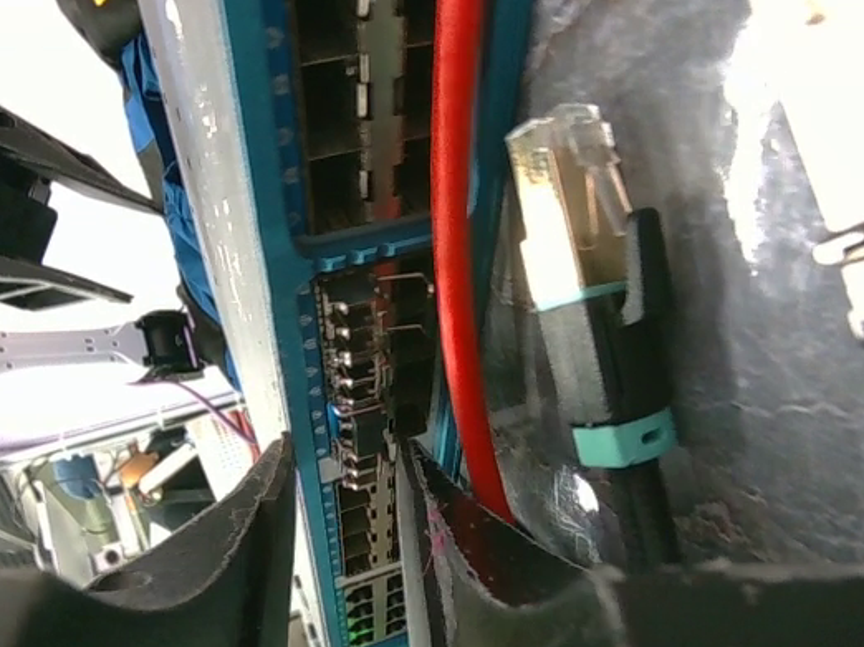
(1) To avoid the dark plug located at x=408, y=361, does the gripper go right or left?
Solution: Left.
(2) Could you check if the dark plug located at x=408, y=361 is to the left or right of the teal boot located at x=626, y=440 in this image?
Solution: Left.
(3) which direction does the blue port strip located at x=353, y=348 need to be dragged to reach the teal boot located at x=626, y=440, right or left?
Solution: Right.
(4) Measured from the camera, is the dark plug located at x=408, y=361 farther or closer than the teal boot located at x=626, y=440?
Solution: Farther.
(5) Does the blue port strip located at x=353, y=348 have to move farther from or closer to the camera to get to the teal boot located at x=626, y=440?
Solution: Closer.
